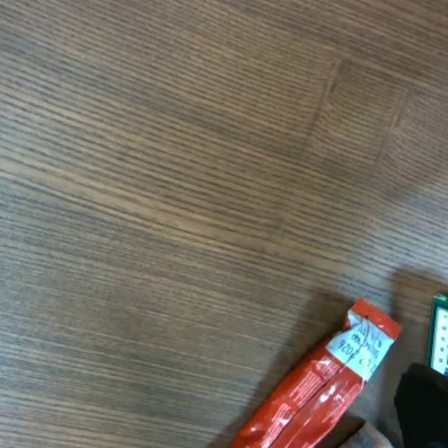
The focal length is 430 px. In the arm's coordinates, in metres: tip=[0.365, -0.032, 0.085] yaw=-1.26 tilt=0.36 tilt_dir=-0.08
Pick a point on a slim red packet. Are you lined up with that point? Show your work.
Slim red packet: at (297, 415)
Where the gripper would land: (155, 286)
Error right in the image ≈ 0.066 m
Error up in the image ≈ -0.060 m
Image right, in the arm's axes = (cos(yaw), sin(yaw)) = (cos(-1.26), sin(-1.26)) = (0.306, -0.952)
Image up, in the arm's axes = (-sin(yaw), cos(yaw)) = (0.952, 0.306)
Move = error right * image right + error up * image up = 0.066 * (0.306, -0.952) + (-0.060) * (0.952, 0.306) = (-0.037, -0.081) m
New position = tip + move = (0.365, -0.032) + (-0.037, -0.081) = (0.328, -0.113) m
Length of the move = sqrt((-0.037)^2 + (-0.081)^2) = 0.089 m
Lined up (within 0.02 m)? 0.089 >= 0.02, so no
